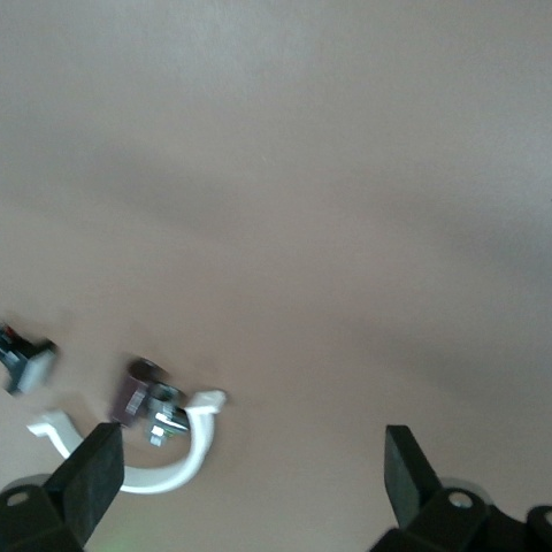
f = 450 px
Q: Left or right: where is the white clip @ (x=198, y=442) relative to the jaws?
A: Left.
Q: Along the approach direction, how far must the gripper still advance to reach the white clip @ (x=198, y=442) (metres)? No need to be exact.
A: 0.23 meters.
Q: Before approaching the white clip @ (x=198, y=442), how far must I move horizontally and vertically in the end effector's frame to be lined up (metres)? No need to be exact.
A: 0.07 meters left, 0.10 meters down.
